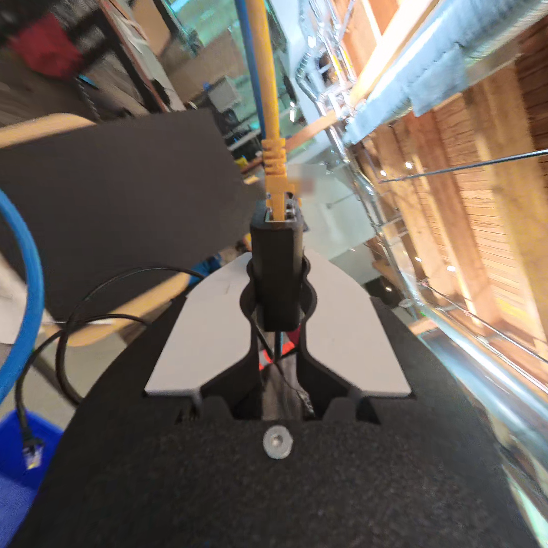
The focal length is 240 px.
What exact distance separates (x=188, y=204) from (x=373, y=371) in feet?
1.64

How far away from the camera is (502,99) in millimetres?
2174

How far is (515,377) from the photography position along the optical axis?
10.628 feet

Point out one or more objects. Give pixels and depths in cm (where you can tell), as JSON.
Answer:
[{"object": "blue cord", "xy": [252, 77]}, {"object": "black switch", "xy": [277, 262], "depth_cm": 9.9}, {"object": "yellow cord", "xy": [274, 158]}]

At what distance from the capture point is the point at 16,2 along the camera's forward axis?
0.91 m

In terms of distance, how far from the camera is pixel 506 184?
2.39 metres

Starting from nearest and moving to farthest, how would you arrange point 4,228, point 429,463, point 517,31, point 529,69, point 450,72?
point 429,463, point 4,228, point 517,31, point 450,72, point 529,69

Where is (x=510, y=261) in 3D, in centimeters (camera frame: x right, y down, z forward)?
(325.5, -16.5, 328.1)

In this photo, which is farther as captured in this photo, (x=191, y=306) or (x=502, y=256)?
(x=502, y=256)

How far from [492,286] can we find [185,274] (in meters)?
5.12

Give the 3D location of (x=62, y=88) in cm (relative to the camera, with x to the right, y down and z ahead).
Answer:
(-174.7, -152.0, 204.8)

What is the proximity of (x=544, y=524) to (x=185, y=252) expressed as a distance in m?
7.51

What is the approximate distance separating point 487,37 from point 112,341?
2.41m

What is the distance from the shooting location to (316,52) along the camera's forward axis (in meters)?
4.19

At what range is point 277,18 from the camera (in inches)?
160.24

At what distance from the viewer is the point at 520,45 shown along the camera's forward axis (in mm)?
1978

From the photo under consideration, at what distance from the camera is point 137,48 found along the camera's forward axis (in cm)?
202.9

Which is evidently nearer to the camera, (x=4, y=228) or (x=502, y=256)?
(x=4, y=228)
